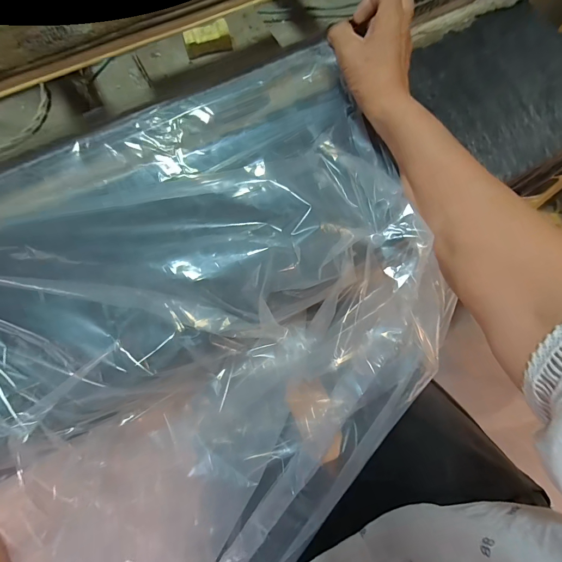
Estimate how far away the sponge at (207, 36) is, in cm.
32.9
